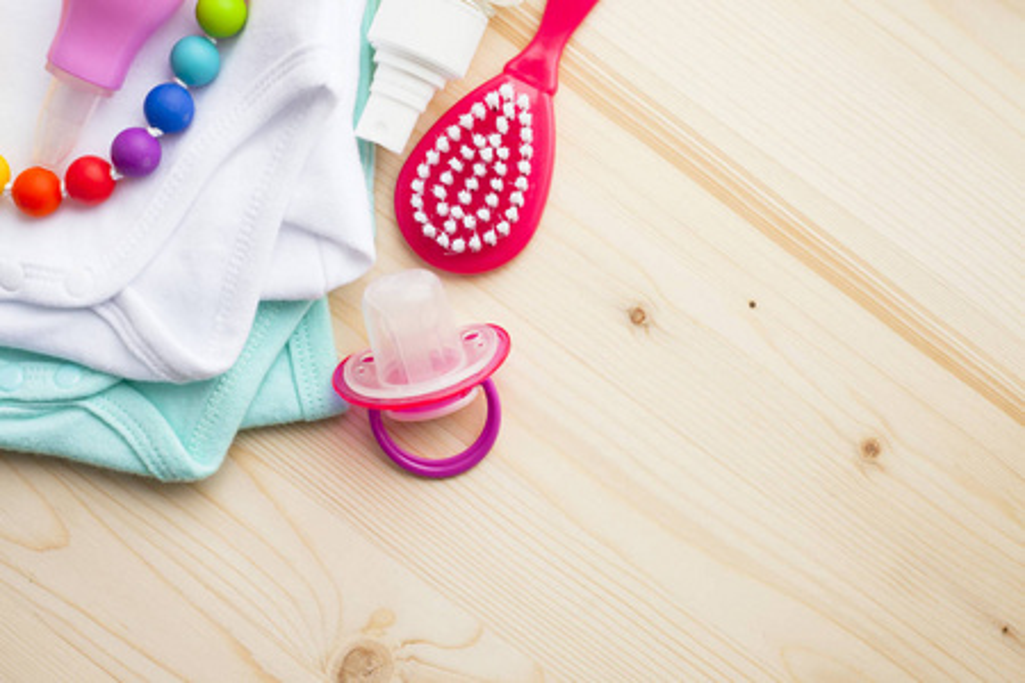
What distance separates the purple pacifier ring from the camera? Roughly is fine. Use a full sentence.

The distance between the lens and the purple pacifier ring is 39 cm.

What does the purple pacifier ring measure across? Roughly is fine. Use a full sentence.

Width-wise, the purple pacifier ring comes in at 3 cm.

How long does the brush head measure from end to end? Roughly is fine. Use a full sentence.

Judging from the image, the brush head is about 6 cm long.

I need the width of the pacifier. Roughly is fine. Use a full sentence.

The pacifier measures 5 cm across.

